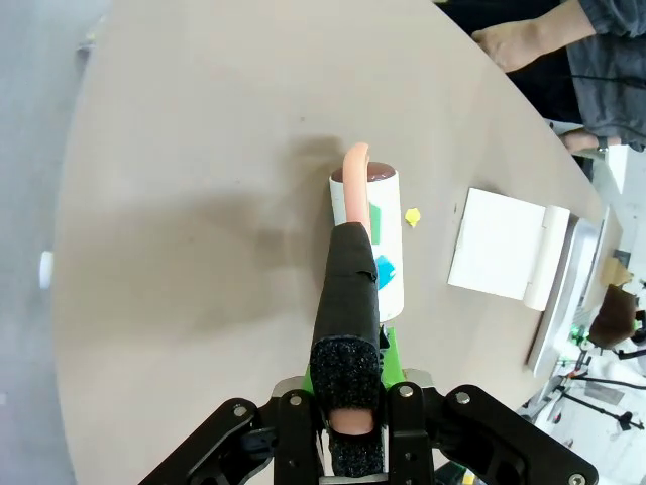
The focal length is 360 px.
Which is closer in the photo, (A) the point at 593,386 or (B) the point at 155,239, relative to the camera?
(B) the point at 155,239

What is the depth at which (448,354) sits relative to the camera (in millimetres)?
426

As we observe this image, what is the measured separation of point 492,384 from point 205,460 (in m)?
0.62

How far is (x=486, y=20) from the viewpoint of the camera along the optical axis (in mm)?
466

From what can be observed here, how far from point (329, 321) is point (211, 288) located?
0.12 m

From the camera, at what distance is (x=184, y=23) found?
0.495ft

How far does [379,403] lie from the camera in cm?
10.4

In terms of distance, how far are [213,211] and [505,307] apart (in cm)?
46.8

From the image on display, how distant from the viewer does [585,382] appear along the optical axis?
2333mm

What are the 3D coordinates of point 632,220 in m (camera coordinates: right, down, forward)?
(2.986, -0.402, 2.720)

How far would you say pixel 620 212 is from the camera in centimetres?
282.8

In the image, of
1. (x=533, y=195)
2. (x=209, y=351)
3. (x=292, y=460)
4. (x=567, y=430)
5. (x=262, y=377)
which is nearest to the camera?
(x=292, y=460)

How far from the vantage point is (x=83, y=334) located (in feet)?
0.54

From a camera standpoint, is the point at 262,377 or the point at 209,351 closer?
the point at 209,351

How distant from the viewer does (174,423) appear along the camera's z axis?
0.21 meters

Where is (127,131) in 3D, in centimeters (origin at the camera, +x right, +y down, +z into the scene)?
(-10.0, -6.4, 15.3)

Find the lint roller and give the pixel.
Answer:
(375, 244)

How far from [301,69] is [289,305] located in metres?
0.15
